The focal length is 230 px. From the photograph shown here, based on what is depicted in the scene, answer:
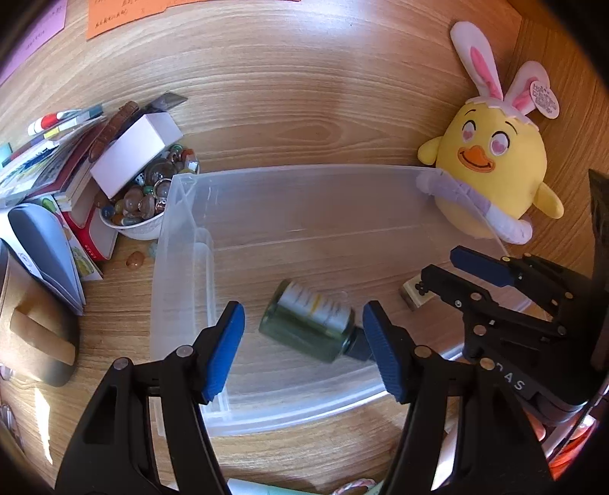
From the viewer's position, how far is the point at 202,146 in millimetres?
220

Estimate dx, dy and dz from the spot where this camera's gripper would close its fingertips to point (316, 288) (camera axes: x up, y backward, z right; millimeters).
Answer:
(-1, -64, 11)

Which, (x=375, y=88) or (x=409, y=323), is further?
(x=375, y=88)

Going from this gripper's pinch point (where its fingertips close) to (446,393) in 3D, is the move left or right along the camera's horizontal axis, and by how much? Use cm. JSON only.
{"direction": "right", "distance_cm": 4.2}

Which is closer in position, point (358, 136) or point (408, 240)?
point (408, 240)

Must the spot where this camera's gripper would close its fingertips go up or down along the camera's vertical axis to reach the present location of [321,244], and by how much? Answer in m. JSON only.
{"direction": "up", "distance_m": 0.036}

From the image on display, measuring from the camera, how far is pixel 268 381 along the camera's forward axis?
144 millimetres

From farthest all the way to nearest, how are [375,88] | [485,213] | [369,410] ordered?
[375,88] → [485,213] → [369,410]

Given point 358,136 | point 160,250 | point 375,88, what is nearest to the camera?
point 160,250

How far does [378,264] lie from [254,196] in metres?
0.129

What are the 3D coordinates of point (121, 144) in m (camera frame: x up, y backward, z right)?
(0.078, -0.126, -0.140)

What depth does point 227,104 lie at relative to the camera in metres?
0.193

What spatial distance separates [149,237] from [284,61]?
20.7 centimetres

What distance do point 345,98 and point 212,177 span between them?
0.556 ft

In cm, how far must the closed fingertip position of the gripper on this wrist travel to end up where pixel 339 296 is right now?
6.8

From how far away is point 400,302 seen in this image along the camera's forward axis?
0.631 feet

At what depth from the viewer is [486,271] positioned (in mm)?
134

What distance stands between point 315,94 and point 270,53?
0.217ft

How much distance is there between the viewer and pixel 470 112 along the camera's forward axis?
189 millimetres

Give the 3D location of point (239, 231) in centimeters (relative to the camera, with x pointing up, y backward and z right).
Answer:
(1.3, -21.0, -5.9)

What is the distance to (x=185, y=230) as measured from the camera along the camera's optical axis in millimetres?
155

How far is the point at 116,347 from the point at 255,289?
13.9cm

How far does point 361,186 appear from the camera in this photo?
201 millimetres

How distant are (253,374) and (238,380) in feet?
0.039

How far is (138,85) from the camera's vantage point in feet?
0.466

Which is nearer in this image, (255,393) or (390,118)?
(255,393)

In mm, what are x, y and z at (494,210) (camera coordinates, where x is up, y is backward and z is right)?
(35, -174, 189)
